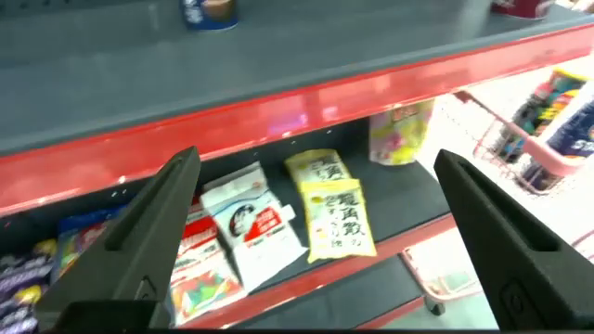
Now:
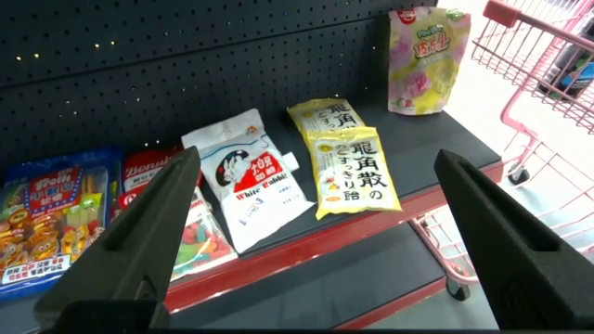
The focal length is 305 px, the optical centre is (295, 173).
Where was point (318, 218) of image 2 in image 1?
[310, 262]
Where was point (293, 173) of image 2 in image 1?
[290, 221]
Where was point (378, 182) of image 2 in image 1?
[358, 231]
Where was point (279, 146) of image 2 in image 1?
[279, 198]
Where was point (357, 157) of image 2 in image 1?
[342, 208]
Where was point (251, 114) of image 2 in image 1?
[255, 169]
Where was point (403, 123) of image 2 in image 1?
[382, 172]
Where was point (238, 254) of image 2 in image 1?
[247, 292]
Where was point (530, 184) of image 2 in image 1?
hidden
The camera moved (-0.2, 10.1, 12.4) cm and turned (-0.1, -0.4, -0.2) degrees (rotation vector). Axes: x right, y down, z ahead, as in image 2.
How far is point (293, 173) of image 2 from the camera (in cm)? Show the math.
Match in image 1: (290, 221)
Lens distortion: small
Without the rotation = (290, 221) rotated by (0.1, 0.4, 0.2) degrees = (292, 220)
Parallax in y = 220 - 173 = 47 px
Pixels from centre = 220 - 173 = 47 px
Depth = (focal length · move down - pixels from centre · move ahead) / parallax = (305 · 10.1 - 47 · 12.4) / 47 = (3080.5 - 582.8) / 47 = 2497.7 / 47 = 53.1 cm
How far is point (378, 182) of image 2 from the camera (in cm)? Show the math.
Match in image 1: (358, 231)
Lens distortion: small
Without the rotation = (358, 231) rotated by (0.1, 0.4, 0.2) degrees = (360, 231)
Parallax in y = 231 - 182 = 49 px
Pixels from centre = 231 - 173 = 58 px
Depth = (focal length · move down - pixels from centre · move ahead) / parallax = (305 · 10.1 - 58 · 12.4) / 49 = (3080.5 - 719.2) / 49 = 2361.3 / 49 = 48.2 cm
